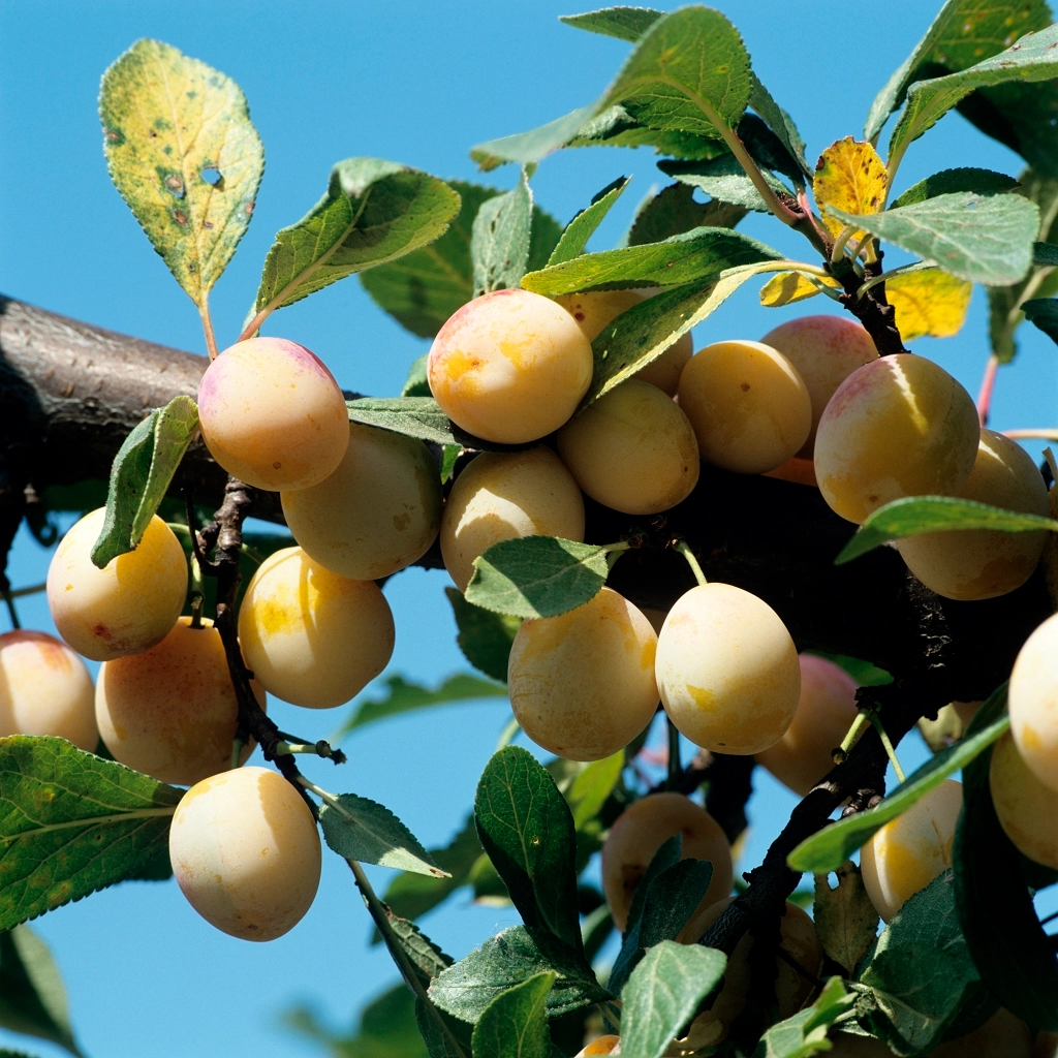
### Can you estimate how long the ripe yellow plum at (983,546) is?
1.2 inches.

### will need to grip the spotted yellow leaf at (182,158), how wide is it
1.2 inches.

